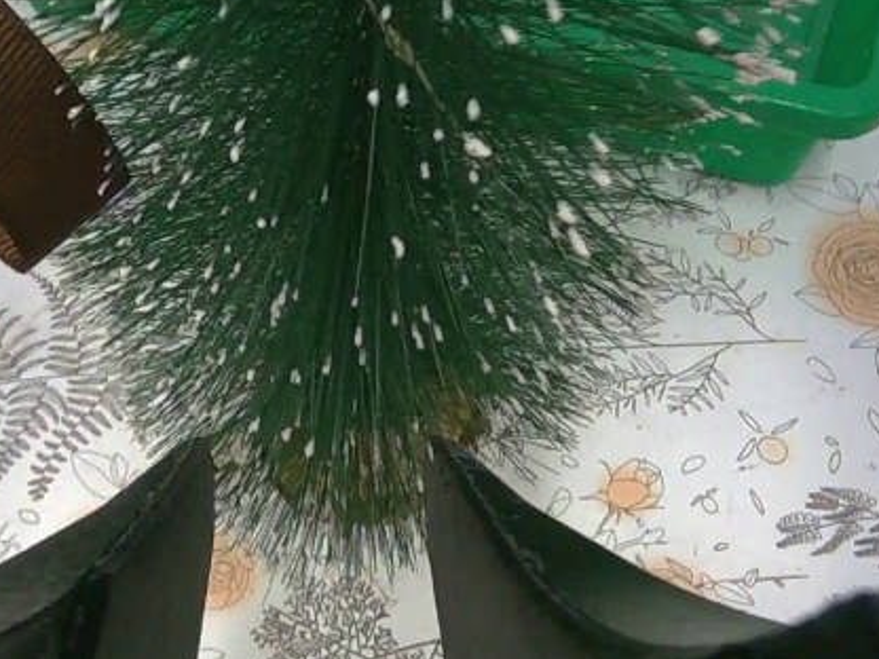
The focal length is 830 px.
1. What's the spacing between the jaw tips and the green tray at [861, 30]?
(1) 25cm (2) 54cm
(1)
